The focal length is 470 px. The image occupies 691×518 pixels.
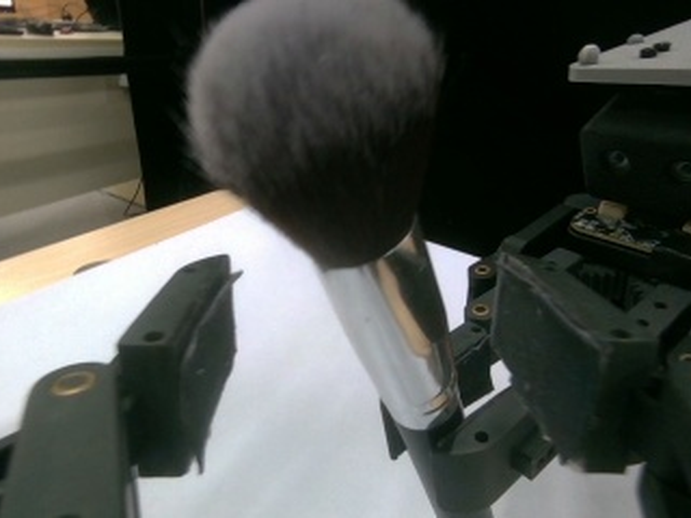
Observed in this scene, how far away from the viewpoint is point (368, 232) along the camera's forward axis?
69mm

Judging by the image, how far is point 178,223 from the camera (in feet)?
1.710

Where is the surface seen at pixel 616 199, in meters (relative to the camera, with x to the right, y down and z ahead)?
(0.094, -0.021, 0.168)

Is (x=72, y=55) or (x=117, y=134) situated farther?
(x=117, y=134)

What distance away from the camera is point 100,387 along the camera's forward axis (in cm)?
6.0

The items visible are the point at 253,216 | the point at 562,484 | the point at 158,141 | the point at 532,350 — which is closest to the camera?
the point at 532,350

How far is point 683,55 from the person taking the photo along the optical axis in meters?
0.142

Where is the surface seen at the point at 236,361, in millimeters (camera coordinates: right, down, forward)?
(-73, 68, 308)

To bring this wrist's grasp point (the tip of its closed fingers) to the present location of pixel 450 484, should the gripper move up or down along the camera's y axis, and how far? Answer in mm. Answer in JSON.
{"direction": "down", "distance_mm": 45}

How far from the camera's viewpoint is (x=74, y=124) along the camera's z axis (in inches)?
55.40

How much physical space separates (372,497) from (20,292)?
1.076 feet

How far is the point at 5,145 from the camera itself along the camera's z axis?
1246mm

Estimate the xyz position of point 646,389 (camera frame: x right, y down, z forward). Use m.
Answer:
(0.044, 0.019, 0.071)

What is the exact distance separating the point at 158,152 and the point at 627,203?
1287mm

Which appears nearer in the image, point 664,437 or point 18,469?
point 18,469

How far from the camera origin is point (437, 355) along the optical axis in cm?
9.4

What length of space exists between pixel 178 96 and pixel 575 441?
1.329 m

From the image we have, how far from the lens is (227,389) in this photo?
284 millimetres

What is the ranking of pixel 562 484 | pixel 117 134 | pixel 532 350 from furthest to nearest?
pixel 117 134
pixel 562 484
pixel 532 350

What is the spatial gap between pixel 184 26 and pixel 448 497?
130.4 centimetres

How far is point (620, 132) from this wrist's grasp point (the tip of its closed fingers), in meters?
0.103

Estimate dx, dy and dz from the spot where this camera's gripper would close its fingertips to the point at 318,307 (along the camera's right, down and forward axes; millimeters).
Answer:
(-26, 33, 265)

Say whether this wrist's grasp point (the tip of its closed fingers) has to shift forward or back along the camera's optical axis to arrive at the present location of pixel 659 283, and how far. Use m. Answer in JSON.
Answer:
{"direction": "forward", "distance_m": 0.038}

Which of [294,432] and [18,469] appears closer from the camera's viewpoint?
[18,469]

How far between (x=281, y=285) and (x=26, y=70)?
876 mm

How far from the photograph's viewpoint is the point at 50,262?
1.368 feet

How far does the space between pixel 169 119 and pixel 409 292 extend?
4.307ft
